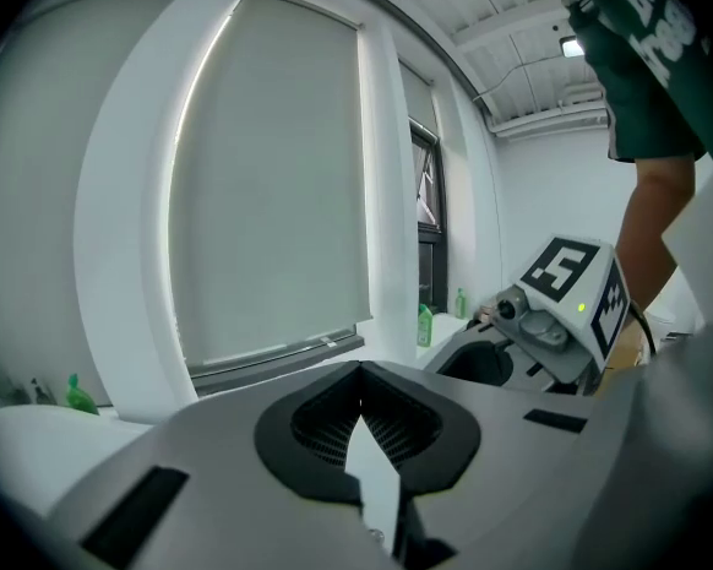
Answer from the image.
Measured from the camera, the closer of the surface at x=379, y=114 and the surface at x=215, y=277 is the surface at x=215, y=277.
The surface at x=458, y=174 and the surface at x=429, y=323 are 1056 millimetres apart.
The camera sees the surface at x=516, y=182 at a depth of 1591 millimetres.
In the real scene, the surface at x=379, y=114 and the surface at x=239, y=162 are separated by 611 millimetres, point to point.
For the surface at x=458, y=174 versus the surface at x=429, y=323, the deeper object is the surface at x=458, y=174.
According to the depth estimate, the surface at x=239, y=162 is 463 millimetres from the camera.
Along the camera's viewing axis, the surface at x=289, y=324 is 633 millimetres out.
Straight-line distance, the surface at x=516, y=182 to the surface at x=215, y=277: 2847 millimetres.
